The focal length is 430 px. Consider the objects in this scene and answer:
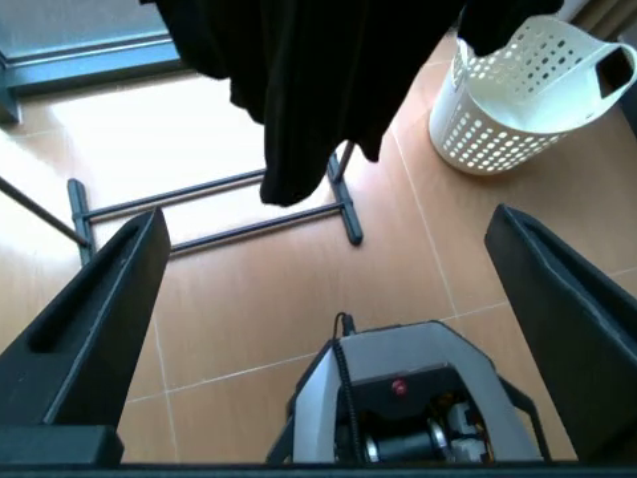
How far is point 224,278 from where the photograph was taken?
1.217m

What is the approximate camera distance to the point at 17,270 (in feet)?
3.797

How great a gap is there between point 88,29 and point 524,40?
50.63 inches

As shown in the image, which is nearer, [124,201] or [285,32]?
[285,32]

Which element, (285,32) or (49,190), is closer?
(285,32)

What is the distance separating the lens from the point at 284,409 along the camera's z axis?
1130 millimetres

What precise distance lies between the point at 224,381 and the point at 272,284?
292 mm

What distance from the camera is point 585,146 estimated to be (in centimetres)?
147.5

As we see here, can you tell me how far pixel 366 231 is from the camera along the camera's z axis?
130.6cm

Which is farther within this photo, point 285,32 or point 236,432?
point 236,432

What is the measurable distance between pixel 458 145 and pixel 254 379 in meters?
0.870

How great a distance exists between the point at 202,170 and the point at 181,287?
36.3 cm

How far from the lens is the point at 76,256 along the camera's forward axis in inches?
46.59

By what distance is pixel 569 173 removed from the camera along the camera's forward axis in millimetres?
1439

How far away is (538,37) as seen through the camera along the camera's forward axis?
1228 millimetres

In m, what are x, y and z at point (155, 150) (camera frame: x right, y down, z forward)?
(-0.503, -0.273, 1.302)

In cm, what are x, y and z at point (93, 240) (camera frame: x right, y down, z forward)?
(-64.8, 0.6, 120.2)

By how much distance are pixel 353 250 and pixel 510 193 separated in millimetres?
549

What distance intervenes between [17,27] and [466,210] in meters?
1.424

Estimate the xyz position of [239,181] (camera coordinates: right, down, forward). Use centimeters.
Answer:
(-24.1, -17.5, 129.2)

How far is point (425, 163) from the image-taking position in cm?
139.3
